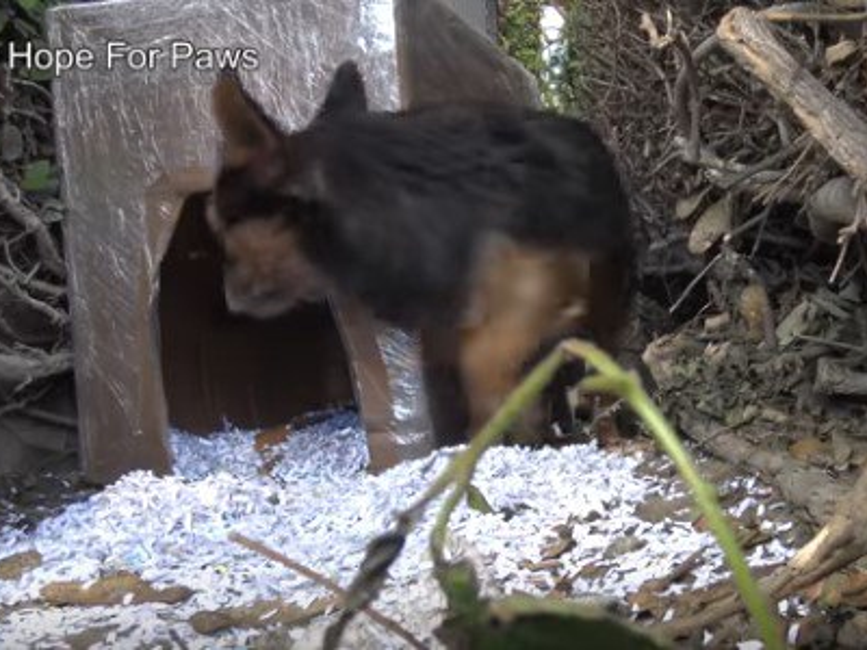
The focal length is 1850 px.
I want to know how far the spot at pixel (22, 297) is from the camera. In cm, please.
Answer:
239.1 centimeters
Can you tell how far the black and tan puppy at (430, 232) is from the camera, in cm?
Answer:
190.5 centimeters
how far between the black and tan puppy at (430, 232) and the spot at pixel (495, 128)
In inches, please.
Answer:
5.0 inches
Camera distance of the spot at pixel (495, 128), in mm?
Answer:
1911 millimeters
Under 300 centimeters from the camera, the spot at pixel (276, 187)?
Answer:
yes
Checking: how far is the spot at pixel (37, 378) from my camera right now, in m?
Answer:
2.384 meters
